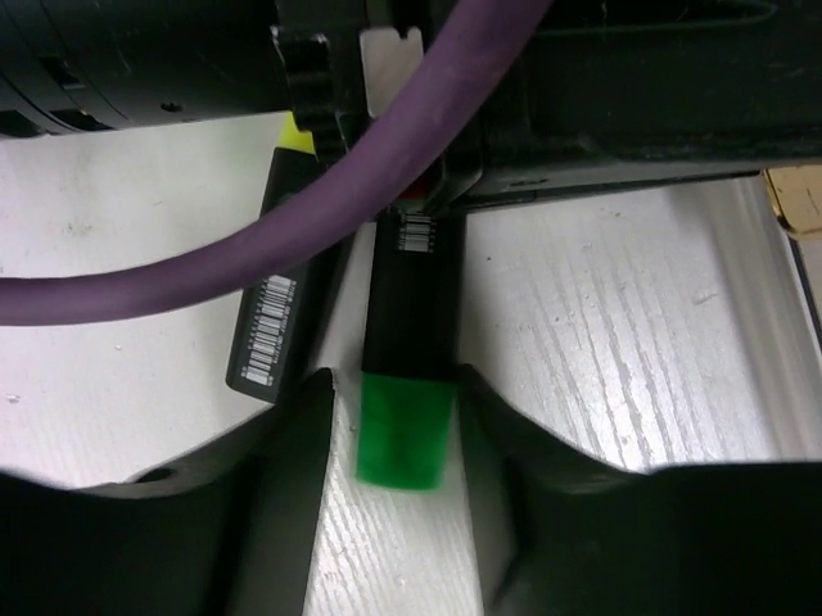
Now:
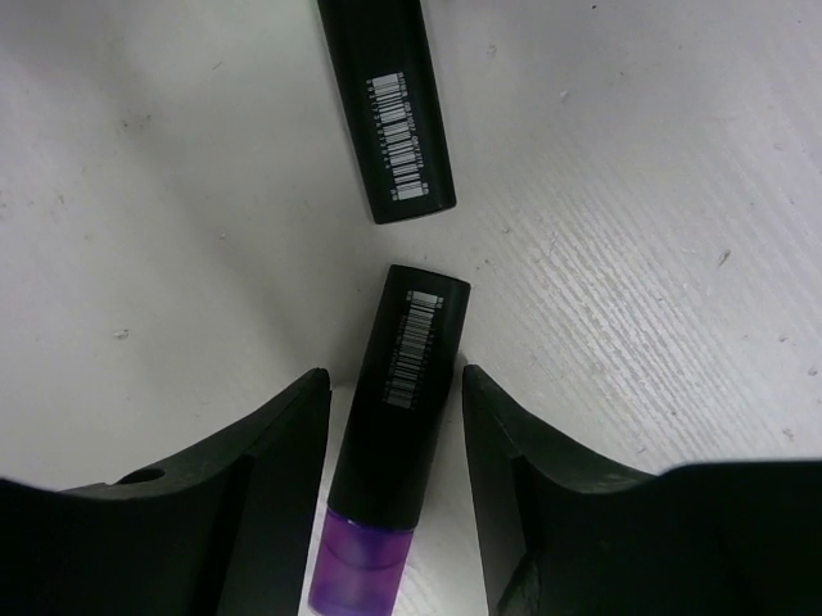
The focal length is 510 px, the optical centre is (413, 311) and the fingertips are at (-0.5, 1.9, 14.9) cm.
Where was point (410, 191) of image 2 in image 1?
[257, 376]
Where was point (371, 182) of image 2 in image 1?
[234, 350]
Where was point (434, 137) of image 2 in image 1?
[299, 346]
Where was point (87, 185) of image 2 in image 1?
[25, 266]
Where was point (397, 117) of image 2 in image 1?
[275, 314]
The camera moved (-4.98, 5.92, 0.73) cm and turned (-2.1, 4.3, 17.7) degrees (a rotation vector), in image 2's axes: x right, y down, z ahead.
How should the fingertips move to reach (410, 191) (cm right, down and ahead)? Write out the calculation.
Same point in image 1: (257, 376)
Lens distortion: small
Corrected for the turn = (257, 376) rotated by (2.1, -4.3, -17.7) degrees = (241, 410)
Shift in y = 410 - 191 = 219 px
Pixels from centre = 410 - 311 = 99 px
Depth = (focal length * move down - pixels from centre * move ahead) / shift = (510 * 5.92 - 99 * 0.73) / 219 = (3019.2 - 72.27) / 219 = 2946.93 / 219 = 13.5 cm
Right of the camera = (x - centre x) * depth / focal length = (410 - 413) * 13.5 / 510 = -0.1 cm
Down from the camera = (y - centre y) * depth / focal length = (191 - 311) * 13.5 / 510 = -3.2 cm
Offset = (right, down, depth) - fingertips = (-0.1, -3.2, 13.5) - (-0.5, 1.9, 14.9) = (0.4, -5.1, -1.4) cm
Between the fingers? no
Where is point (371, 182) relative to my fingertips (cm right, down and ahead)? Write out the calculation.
Same point in image 1: (234, 350)
Lens distortion: small
Corrected for the turn = (234, 350) rotated by (2.1, -4.3, -17.7) degrees = (209, 392)
Shift in y = 392 - 182 = 210 px
Pixels from centre = 392 - 311 = 81 px
Depth = (focal length * move down - pixels from centre * move ahead) / shift = (510 * 5.92 - 81 * 0.73) / 210 = (3019.2 - 59.13) / 210 = 2960.07 / 210 = 14.1 cm
Right of the camera = (x - centre x) * depth / focal length = (371 - 413) * 14.1 / 510 = -1.2 cm
Down from the camera = (y - centre y) * depth / focal length = (182 - 311) * 14.1 / 510 = -3.6 cm
Offset = (right, down, depth) - fingertips = (-1.2, -3.6, 14.1) - (-0.5, 1.9, 14.9) = (-0.7, -5.5, -0.8) cm
Between the fingers? no
